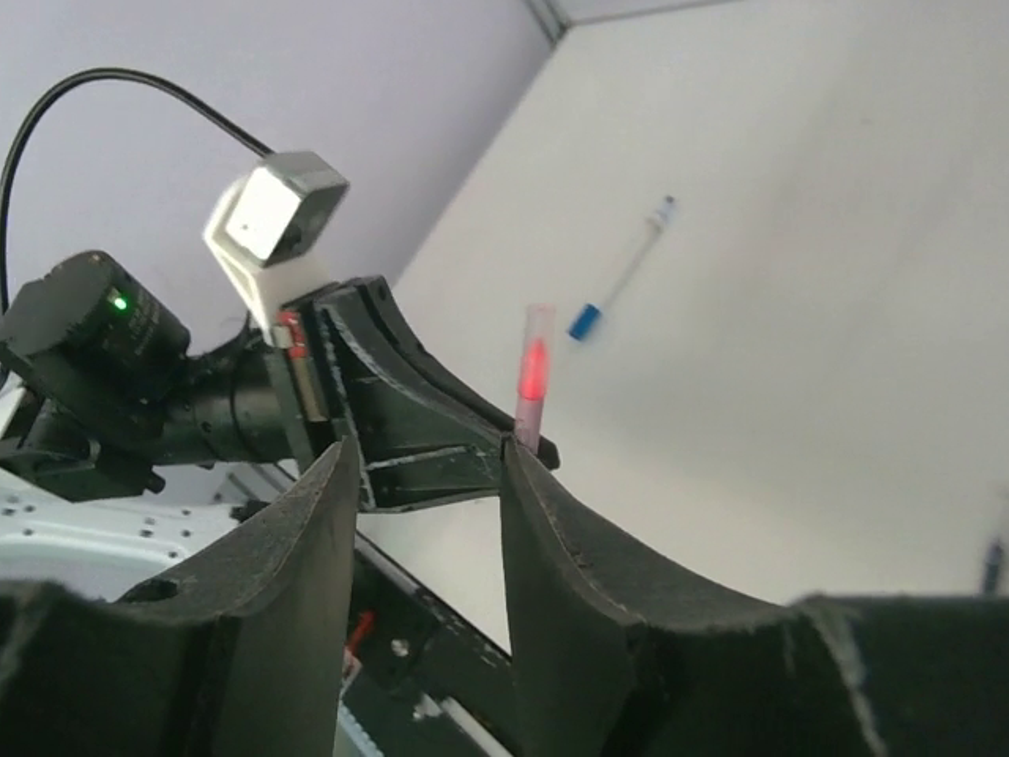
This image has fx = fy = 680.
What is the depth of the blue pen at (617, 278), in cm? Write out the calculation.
Real size ≈ 16.7 cm
Endpoints: (573, 338), (674, 201)
Apparent size = √((674 - 573)² + (338 - 201)²) = 170 px
Depth = focal length × real size / apparent size = 680 × 16.7 / 170 = 66.8 cm
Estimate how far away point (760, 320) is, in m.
0.527
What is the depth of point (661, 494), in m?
0.506
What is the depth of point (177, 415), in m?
0.324
